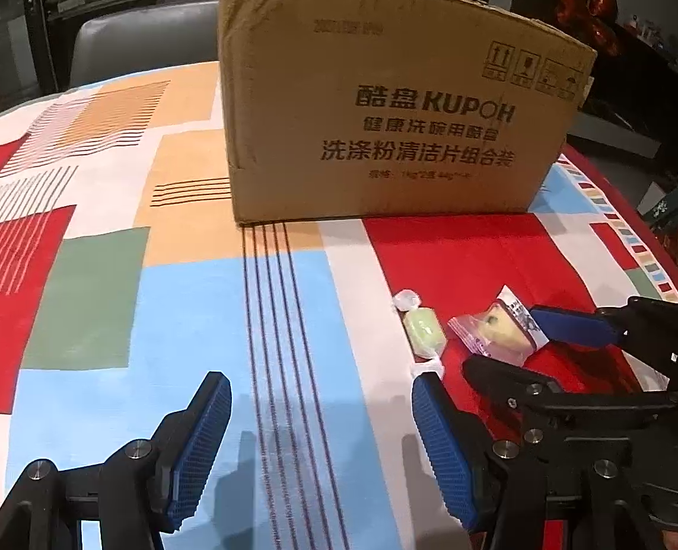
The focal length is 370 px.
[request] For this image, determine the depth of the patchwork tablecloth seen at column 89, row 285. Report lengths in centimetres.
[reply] approximately 18.3 cm
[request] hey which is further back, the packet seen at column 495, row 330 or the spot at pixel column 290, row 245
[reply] the spot at pixel column 290, row 245
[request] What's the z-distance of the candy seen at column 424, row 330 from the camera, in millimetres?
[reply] approximately 179 mm
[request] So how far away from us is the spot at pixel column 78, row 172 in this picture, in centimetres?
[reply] approximately 26.1 cm
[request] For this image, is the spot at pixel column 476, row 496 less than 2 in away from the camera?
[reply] no
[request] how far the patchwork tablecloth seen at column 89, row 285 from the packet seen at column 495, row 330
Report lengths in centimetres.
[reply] approximately 23.2 cm
